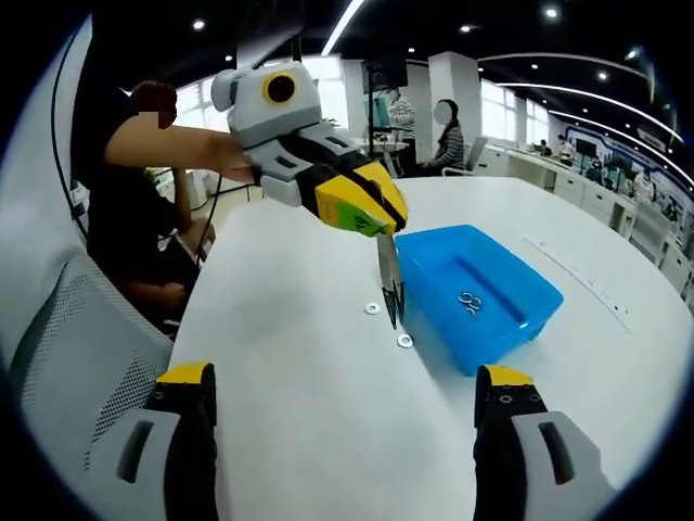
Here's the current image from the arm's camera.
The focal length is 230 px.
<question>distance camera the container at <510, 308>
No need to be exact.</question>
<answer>21 centimeters</answer>
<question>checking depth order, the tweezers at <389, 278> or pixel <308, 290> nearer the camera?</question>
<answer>the tweezers at <389, 278></answer>
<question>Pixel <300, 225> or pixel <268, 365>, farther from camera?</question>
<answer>pixel <300, 225></answer>
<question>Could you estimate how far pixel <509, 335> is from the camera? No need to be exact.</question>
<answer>13 centimeters</answer>
